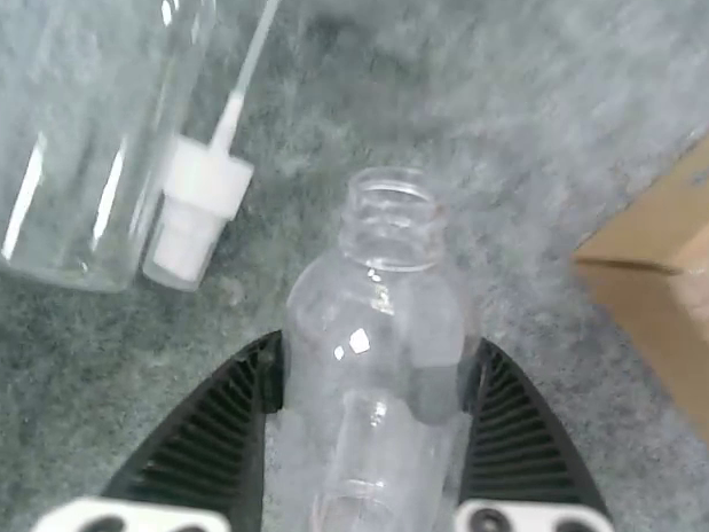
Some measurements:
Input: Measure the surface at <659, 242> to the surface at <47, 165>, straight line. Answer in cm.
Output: Approx. 17.7 cm
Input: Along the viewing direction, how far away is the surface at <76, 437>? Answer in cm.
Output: Approx. 16.7 cm
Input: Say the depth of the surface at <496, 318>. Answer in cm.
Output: Approx. 17.5 cm
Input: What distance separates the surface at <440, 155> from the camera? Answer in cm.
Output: Approx. 16.9 cm
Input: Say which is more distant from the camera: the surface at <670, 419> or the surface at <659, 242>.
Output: The surface at <670, 419>
